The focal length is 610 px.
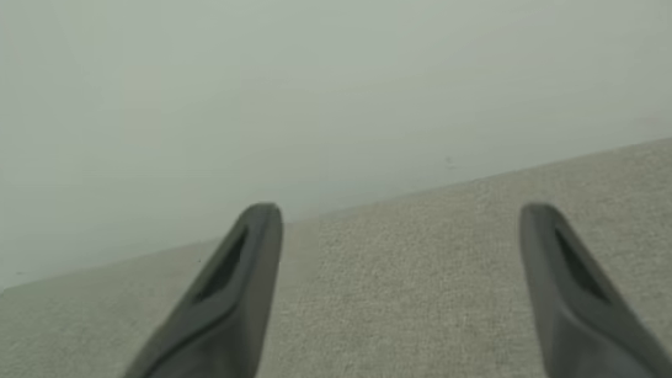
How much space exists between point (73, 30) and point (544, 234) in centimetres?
68.6

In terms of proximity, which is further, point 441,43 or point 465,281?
point 441,43

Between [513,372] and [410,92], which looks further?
[410,92]

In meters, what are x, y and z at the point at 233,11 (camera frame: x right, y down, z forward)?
(-0.103, -0.180, 0.617)

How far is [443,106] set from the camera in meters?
0.611

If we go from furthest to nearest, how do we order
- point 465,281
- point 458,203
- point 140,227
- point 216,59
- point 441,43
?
1. point 140,227
2. point 216,59
3. point 441,43
4. point 458,203
5. point 465,281

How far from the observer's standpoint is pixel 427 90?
60.7 cm

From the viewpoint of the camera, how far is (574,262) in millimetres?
88

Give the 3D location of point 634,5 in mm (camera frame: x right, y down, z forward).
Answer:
(271, -168, 518)

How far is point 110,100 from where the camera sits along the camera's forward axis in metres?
0.707

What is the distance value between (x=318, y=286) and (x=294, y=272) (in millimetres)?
38

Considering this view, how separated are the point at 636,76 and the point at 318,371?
1.389ft

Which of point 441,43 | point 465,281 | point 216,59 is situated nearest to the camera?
point 465,281

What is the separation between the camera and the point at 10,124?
75.8 cm

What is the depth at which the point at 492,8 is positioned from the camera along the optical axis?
551mm

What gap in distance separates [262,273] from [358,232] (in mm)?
367

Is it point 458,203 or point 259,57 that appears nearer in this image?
point 458,203

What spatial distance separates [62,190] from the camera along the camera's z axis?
791 millimetres

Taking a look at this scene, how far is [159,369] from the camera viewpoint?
0.256 feet

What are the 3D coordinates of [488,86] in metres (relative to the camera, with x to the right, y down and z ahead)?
(0.152, -0.103, 0.589)

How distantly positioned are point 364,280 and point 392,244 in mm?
42

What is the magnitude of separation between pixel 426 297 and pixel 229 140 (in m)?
0.405

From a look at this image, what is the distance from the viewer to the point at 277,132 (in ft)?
2.207
